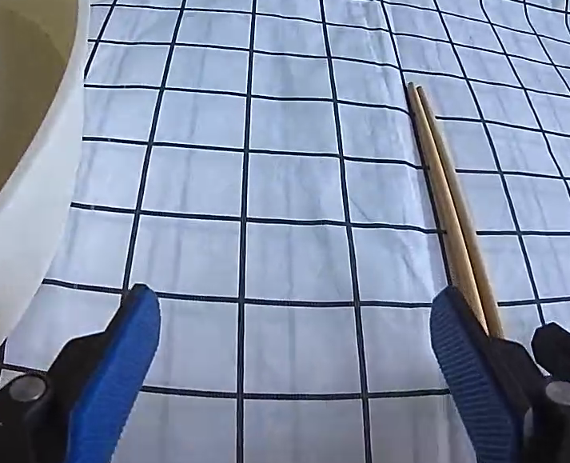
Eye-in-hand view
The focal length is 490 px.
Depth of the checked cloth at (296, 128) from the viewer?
about 25.0cm

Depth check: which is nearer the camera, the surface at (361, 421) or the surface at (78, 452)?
the surface at (78, 452)

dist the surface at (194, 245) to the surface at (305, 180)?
about 6.3cm

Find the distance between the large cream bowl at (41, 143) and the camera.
about 12.4cm

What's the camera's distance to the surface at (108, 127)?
about 23.4cm

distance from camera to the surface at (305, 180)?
about 23.4cm

